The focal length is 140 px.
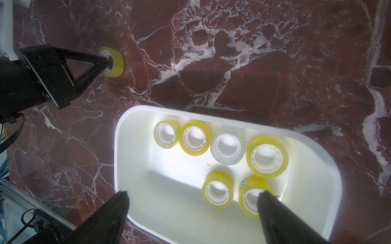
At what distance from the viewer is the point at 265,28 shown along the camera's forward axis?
0.17 metres

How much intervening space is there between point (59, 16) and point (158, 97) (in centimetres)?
27.5

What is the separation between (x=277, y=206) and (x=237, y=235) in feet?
0.52

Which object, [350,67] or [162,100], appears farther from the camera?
[162,100]

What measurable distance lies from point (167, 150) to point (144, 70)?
0.13 meters

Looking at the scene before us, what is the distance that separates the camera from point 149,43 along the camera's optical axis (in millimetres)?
224

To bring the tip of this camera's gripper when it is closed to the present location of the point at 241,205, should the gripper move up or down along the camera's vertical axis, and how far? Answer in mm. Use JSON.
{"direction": "down", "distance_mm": 62}

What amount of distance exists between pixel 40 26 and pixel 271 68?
0.48m

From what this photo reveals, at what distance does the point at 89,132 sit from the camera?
30.0cm

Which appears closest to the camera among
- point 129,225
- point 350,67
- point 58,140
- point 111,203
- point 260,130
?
point 111,203

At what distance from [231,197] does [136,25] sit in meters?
0.29

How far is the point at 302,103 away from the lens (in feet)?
0.55

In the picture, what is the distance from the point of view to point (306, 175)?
0.16 meters

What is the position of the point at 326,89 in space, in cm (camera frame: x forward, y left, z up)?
(15.9, -15.7, 3.3)

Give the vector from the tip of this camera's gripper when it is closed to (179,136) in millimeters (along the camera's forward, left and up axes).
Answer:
(113, 19, 27)

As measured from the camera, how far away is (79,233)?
0.201 feet

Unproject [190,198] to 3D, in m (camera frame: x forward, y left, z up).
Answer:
(0.230, 0.001, -0.123)

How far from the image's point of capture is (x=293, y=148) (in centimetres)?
17.1

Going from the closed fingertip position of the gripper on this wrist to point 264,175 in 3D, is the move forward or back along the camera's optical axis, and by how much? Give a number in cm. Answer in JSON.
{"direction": "forward", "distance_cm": 8.0}

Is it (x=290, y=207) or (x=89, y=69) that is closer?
(x=290, y=207)

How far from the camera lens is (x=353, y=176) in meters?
0.16

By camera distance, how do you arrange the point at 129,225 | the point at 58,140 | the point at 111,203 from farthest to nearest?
the point at 58,140, the point at 129,225, the point at 111,203

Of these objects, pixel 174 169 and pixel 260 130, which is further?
pixel 174 169

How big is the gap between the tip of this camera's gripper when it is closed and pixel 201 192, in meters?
0.15

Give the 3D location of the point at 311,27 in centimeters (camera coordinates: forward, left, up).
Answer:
(15.6, -13.7, 9.8)

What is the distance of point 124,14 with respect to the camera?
0.23 m

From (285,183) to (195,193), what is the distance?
0.433 ft
